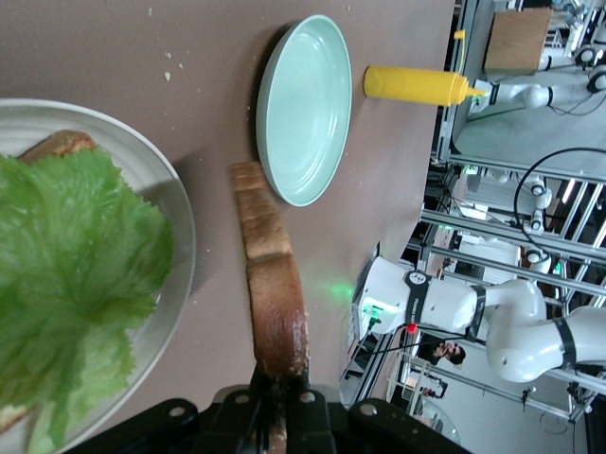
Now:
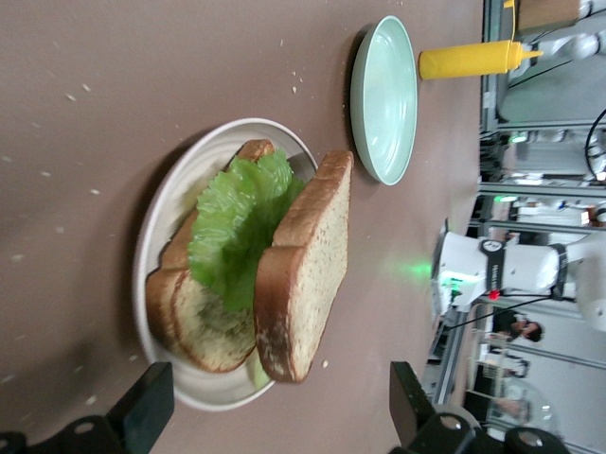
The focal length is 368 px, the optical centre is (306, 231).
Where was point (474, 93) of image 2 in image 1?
[428, 120]
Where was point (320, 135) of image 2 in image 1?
[206, 138]
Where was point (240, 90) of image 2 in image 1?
[63, 60]
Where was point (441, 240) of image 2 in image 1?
[369, 264]
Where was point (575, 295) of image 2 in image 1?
[486, 339]
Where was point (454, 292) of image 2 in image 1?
[373, 320]
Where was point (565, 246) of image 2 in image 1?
[486, 289]
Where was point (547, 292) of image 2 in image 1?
[463, 332]
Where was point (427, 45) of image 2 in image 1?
[376, 61]
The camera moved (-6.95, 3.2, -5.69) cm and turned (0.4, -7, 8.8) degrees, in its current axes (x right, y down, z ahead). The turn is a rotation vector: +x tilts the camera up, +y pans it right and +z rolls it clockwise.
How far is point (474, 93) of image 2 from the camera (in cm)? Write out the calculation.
Same point in image 1: (428, 120)
Lens distortion: small
With the camera's turn undone = (428, 120) rotated by (-0.4, 7, -8.8) degrees = (460, 96)
Shift in x = 460 - 474 = -14 px
Pixels from centre = 460 - 306 = 154 px
Depth = (focal length * move right - pixels from centre * move ahead) / shift = (368 * (-6.95) - 154 * (-5.69)) / (-14) = (-2557.6 - (-876.26)) / (-14) = -1681.34 / (-14) = 120.1 cm
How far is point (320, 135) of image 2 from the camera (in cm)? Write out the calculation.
Same point in image 1: (206, 138)
Lens distortion: small
With the camera's turn undone = (206, 138) rotated by (-0.4, 7, -8.8) degrees = (241, 156)
Shift in x = 241 - 320 = -79 px
Pixels from centre = 241 - 306 = -65 px
Depth = (focal length * move right - pixels from centre * move ahead) / shift = (368 * (-6.95) - (-65) * (-5.69)) / (-79) = (-2557.6 - 369.85) / (-79) = -2927.45 / (-79) = 37.1 cm
